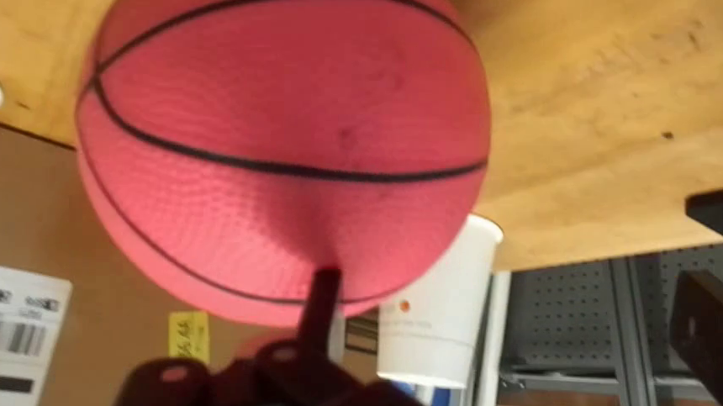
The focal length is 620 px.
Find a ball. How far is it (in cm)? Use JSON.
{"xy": [285, 97], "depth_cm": 13.6}
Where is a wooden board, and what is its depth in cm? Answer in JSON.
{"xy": [699, 28], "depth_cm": 20.3}
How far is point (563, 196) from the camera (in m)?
0.354
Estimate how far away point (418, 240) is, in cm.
15.9
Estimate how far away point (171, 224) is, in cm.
14.1
